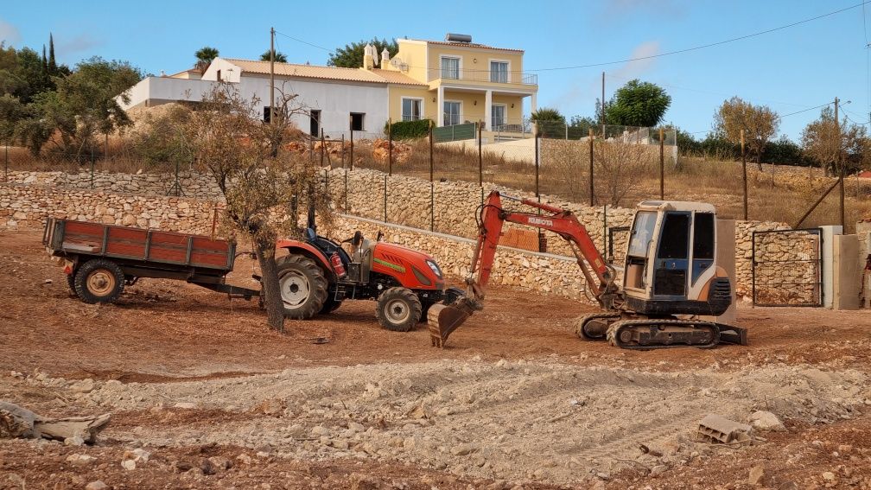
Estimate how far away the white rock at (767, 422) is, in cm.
906.2
